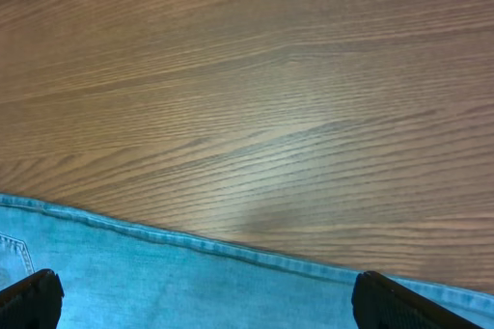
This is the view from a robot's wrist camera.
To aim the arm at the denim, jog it 50 mm left and 219 mm down.
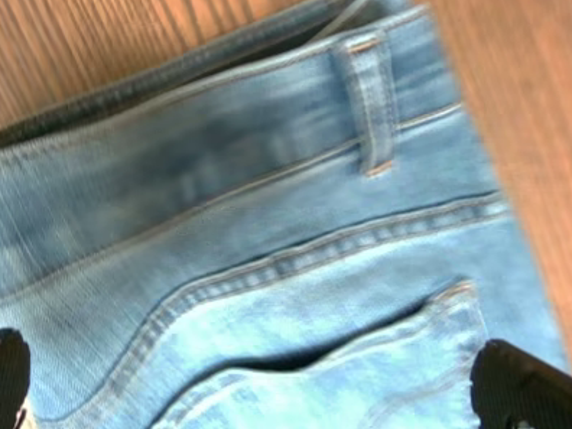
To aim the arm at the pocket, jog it 59 mm right and 112 mm down.
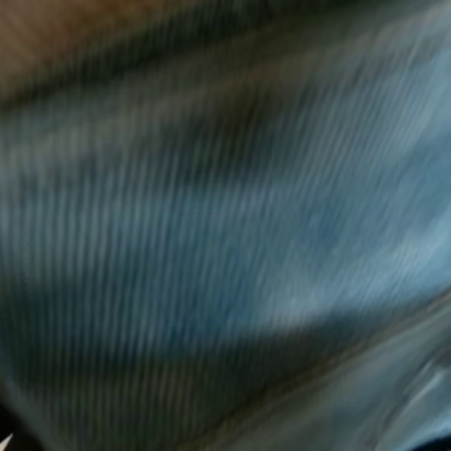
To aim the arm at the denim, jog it 14 mm right and 37 mm up.
